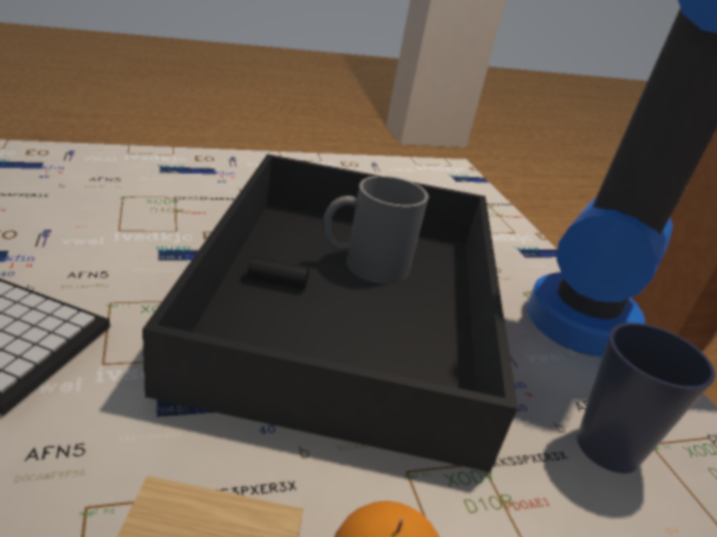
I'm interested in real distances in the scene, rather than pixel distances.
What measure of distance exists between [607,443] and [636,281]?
0.584ft

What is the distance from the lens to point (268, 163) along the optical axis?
78.5 centimetres

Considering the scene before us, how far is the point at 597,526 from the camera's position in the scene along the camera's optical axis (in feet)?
1.56

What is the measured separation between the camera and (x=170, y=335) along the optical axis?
18.46 inches

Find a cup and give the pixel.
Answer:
(638, 398)

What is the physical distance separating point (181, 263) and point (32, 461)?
11.55 inches

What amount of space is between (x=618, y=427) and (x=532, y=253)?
1.248 feet

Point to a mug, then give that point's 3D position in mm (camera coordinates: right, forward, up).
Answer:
(380, 228), at (25, 677, 45)

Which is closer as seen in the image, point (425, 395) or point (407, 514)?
point (407, 514)

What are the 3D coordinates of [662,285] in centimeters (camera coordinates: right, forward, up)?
(100.7, 202.7, -5.7)

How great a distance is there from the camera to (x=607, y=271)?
0.62 metres

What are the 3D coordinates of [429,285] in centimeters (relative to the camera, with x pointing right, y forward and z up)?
(8.6, 72.8, -2.1)

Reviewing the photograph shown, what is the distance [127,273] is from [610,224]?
1.674ft

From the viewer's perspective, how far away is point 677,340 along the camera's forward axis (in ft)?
1.70

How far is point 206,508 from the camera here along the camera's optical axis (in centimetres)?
34.0

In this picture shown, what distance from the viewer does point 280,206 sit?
2.752 feet

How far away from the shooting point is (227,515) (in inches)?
13.32
